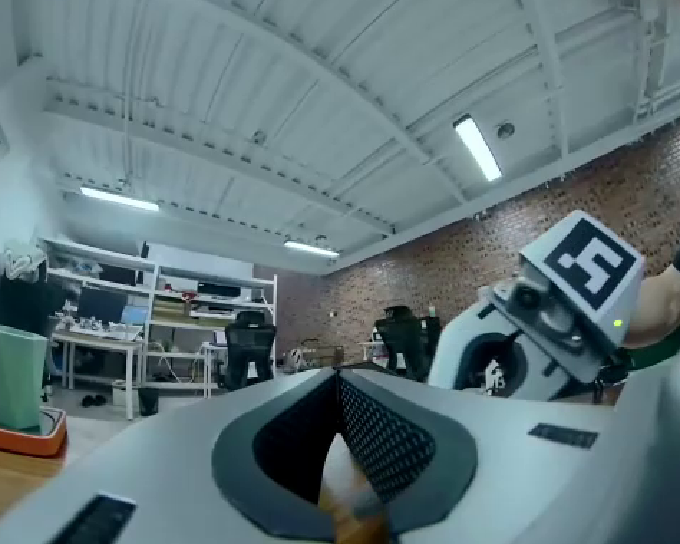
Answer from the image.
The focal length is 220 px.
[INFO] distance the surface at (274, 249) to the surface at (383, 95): 368 centimeters
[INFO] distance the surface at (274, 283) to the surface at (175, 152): 255 centimeters
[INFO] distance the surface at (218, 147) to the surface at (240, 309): 248 centimeters
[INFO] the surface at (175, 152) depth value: 185 centimeters
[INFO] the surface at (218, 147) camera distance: 209 centimeters
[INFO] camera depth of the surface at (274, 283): 381 centimeters
